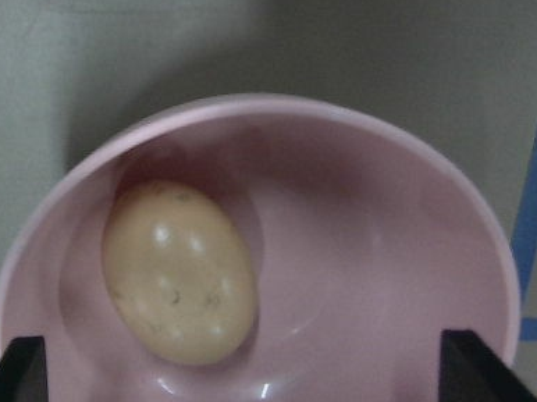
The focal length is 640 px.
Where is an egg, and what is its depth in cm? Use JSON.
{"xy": [178, 274], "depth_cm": 17.8}
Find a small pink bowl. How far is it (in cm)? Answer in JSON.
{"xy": [380, 251], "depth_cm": 19.9}
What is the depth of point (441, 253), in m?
0.177
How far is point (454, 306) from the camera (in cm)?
17.8
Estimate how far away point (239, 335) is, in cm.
18.6
